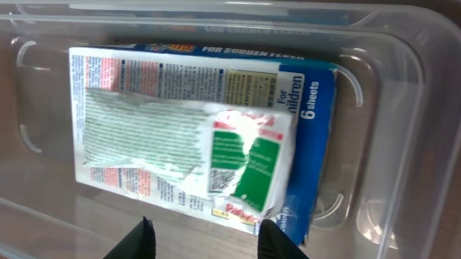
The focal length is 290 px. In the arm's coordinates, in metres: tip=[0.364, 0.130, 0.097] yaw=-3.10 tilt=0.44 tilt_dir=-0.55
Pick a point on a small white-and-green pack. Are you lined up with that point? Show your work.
Small white-and-green pack: pixel (250, 170)
Going straight down, the gripper lands at: (244, 190)
Error right in the image ≈ 0.003 m
Error up in the image ≈ 0.011 m
Image right, in the arm's axes = (cos(yaw), sin(yaw)) = (cos(-3.10), sin(-3.10)) = (-0.999, -0.042)
Image up, in the arm's axes = (-sin(yaw), cos(yaw)) = (0.042, -0.999)
Move = error right × image right + error up × image up = 0.003 × (-0.999, -0.042) + 0.011 × (0.042, -0.999) = (-0.003, -0.011) m
Goal = tip + move = (0.364, 0.130) + (-0.003, -0.011) = (0.361, 0.119) m
Length of the move = √((-0.003)² + (-0.011)²) = 0.011 m
Lined up (within 0.02 m)? 0.011 < 0.02, so yes
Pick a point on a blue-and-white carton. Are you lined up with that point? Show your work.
Blue-and-white carton: pixel (182, 79)
Going straight down, the gripper lands at: (244, 190)
Error right in the image ≈ -0.044 m
Error up in the image ≈ 0.052 m
Image right, in the arm's axes = (cos(yaw), sin(yaw)) = (cos(-3.10), sin(-3.10)) = (-0.999, -0.042)
Image up, in the arm's axes = (-sin(yaw), cos(yaw)) = (0.042, -0.999)
Move = error right × image right + error up × image up = -0.044 × (-0.999, -0.042) + 0.052 × (0.042, -0.999) = (0.046, -0.050) m
Goal = tip + move = (0.364, 0.130) + (0.046, -0.050) = (0.410, 0.080) m
Length of the move = √(0.046² + (-0.050)²) = 0.068 m
Lined up (within 0.02 m)? 0.068 ≥ 0.02, so no
